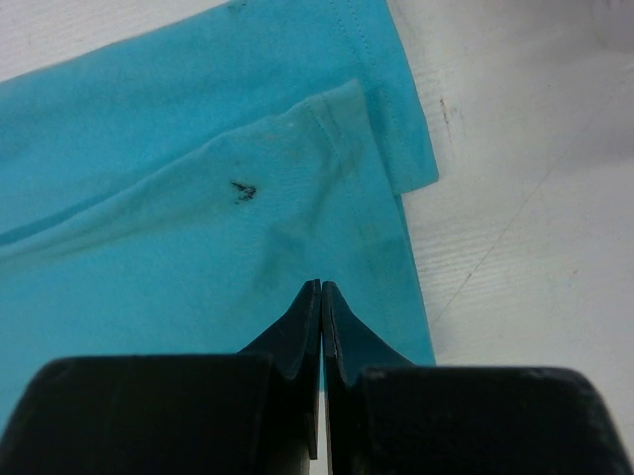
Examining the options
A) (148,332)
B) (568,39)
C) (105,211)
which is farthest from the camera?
(148,332)

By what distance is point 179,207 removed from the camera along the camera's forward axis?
181 millimetres

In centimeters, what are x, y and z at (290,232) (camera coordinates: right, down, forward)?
(-1.6, -0.5, 18.3)

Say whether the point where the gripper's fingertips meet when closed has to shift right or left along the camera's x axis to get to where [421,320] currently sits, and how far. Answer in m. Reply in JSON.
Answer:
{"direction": "right", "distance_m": 0.049}

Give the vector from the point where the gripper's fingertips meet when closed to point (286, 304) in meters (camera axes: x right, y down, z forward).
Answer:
(-0.018, 0.012, 0.046)

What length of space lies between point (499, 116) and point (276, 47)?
0.100 m

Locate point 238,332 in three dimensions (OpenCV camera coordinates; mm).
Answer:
(-45, 46, 201)

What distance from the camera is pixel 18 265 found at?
7.77 inches

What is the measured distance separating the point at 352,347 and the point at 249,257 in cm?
11.2

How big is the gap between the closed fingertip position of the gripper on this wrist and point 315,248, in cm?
4.0

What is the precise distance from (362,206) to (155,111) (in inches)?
3.99

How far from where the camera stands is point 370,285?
0.189 metres

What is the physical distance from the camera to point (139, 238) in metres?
0.190

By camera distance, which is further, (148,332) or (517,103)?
(148,332)

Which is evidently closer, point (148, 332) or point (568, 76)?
point (568, 76)

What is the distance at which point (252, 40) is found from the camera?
0.160 m

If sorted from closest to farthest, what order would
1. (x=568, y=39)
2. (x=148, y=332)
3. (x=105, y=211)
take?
(x=568, y=39) → (x=105, y=211) → (x=148, y=332)

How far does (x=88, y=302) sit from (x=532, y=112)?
0.765 ft

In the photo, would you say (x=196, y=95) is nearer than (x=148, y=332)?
Yes

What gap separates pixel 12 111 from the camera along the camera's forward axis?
0.175m

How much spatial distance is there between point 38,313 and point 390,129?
0.204 meters

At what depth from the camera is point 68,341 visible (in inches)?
8.19

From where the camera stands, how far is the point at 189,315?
0.655 feet

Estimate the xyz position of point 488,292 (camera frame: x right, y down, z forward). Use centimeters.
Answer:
(7.9, 2.4, 18.8)

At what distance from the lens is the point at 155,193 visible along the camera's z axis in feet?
0.583

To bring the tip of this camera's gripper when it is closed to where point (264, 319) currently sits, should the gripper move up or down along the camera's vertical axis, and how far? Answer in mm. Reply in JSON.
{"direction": "down", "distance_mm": 20}

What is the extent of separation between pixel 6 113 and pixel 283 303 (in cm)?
15.5
